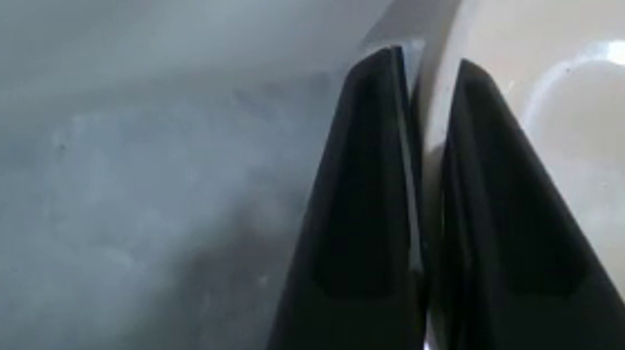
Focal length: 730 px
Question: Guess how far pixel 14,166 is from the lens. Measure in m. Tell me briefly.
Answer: About 0.800 meters.

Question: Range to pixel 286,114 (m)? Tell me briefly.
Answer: Somewhere near 0.862 meters.

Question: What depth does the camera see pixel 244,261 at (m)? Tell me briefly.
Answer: Somewhere near 0.846 meters.

